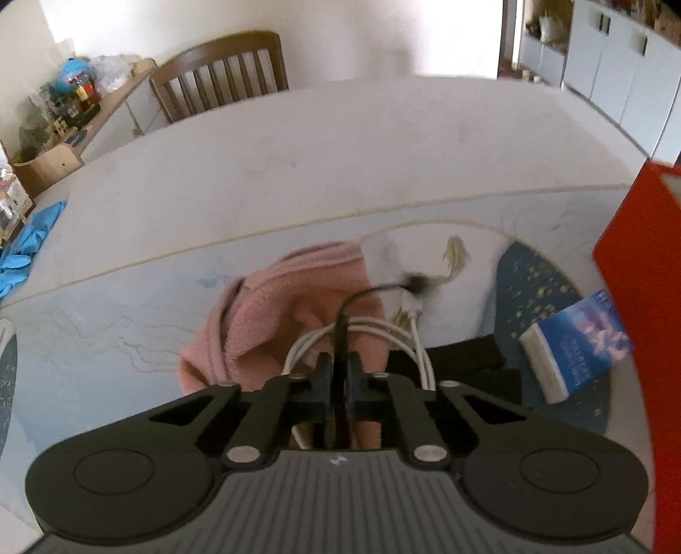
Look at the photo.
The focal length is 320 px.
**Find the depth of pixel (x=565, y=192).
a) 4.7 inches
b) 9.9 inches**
b)

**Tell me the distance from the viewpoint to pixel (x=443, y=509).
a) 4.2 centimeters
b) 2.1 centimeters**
a)

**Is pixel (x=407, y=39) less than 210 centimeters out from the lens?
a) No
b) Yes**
b)

